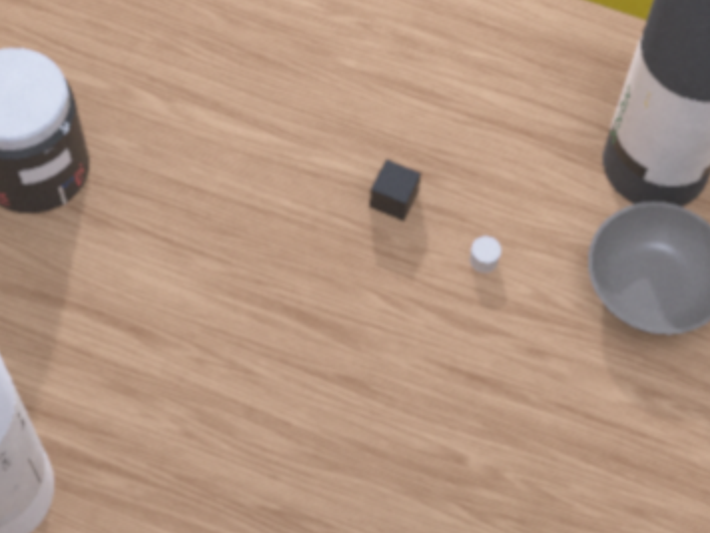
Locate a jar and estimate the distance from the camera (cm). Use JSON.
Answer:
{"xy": [20, 130], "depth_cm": 106.5}

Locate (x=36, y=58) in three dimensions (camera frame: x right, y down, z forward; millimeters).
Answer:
(-228, -149, 1093)

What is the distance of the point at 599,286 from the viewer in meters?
1.119

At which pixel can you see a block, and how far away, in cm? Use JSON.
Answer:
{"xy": [395, 190], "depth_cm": 114.0}

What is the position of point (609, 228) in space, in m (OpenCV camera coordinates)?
(0.196, -0.029, 1.137)

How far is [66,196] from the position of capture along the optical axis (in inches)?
45.19

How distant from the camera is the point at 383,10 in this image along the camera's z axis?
49.36 inches

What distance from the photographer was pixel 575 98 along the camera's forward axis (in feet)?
4.001

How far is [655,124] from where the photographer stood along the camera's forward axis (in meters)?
1.078

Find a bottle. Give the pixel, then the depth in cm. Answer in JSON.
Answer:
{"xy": [701, 52], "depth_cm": 98.9}

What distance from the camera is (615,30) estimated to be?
1.252 m

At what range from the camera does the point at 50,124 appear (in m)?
1.071

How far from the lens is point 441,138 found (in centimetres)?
119.8

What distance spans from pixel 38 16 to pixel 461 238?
0.394 metres
